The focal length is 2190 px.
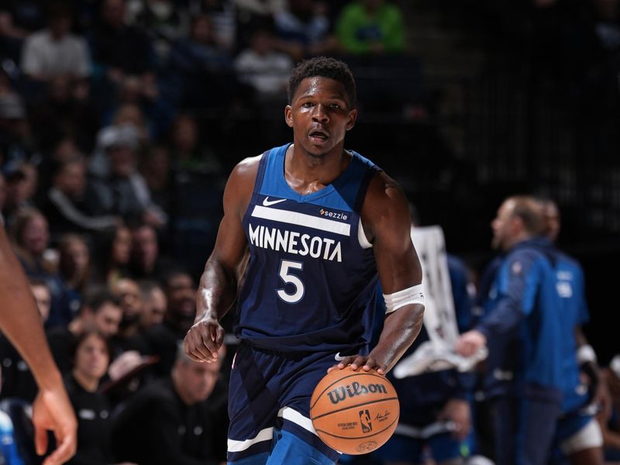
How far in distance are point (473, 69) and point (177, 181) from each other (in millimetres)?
8315

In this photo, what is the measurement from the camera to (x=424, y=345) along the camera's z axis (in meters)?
13.3

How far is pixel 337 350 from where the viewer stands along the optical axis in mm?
8141

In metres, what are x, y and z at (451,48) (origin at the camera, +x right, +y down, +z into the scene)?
(1.77, -2.30, 27.31)

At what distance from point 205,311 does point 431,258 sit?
546 centimetres

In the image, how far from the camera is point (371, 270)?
27.1 ft

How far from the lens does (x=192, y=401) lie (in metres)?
14.4

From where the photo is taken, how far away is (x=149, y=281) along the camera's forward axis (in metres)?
17.2

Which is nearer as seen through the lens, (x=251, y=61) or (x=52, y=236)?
(x=52, y=236)

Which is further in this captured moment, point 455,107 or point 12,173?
point 455,107

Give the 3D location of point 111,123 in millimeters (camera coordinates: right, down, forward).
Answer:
(-1901, -1042, 20906)

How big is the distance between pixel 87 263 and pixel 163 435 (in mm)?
3507

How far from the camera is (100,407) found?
13969 millimetres

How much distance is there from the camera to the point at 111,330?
1527 cm

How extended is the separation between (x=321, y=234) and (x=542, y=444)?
6228mm

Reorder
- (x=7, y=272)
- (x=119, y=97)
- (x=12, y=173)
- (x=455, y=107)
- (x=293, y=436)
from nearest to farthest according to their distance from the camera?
(x=7, y=272), (x=293, y=436), (x=12, y=173), (x=119, y=97), (x=455, y=107)

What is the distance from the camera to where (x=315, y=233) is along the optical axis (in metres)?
8.09

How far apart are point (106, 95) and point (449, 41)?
746 centimetres

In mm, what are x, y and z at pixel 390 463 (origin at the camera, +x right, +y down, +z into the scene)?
(510, 1453, 13773)

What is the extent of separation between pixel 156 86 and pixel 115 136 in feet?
6.33

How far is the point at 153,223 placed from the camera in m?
19.1

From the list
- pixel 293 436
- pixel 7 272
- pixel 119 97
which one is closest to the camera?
pixel 7 272

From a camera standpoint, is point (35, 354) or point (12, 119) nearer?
point (35, 354)
